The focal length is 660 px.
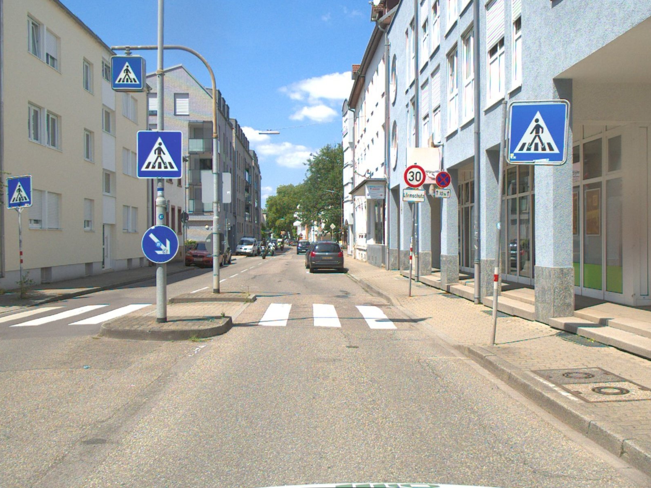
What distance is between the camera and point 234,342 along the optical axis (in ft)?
32.6

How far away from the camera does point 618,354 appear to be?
8.09 m

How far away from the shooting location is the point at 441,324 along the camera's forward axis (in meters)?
12.3

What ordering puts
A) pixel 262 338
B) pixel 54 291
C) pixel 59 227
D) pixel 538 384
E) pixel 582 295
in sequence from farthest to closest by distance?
pixel 59 227 > pixel 54 291 > pixel 582 295 > pixel 262 338 > pixel 538 384

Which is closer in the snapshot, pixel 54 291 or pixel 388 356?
pixel 388 356

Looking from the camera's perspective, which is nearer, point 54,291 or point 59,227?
point 54,291

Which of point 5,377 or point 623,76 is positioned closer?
point 5,377

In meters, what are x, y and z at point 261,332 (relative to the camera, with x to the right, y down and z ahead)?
(-1.09, 1.43, 11.17)

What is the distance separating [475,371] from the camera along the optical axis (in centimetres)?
772

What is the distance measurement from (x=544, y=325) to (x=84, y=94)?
73.4ft

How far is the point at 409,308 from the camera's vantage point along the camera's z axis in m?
15.3

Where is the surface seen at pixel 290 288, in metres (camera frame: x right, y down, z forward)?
(-1.13, 1.37, 21.34)

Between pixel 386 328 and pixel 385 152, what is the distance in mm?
20002

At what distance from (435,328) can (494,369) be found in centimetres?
387

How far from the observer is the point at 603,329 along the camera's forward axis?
30.1ft

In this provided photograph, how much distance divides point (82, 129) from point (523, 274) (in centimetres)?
1868

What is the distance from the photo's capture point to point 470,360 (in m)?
8.56

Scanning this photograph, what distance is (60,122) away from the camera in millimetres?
24811

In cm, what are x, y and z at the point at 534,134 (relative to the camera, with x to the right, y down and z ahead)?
(284, -142, 881)

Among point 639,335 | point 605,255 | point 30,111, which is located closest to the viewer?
point 639,335

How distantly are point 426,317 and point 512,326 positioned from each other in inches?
98.0

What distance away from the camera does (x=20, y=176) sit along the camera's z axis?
21236mm

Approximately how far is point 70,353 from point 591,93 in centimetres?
905
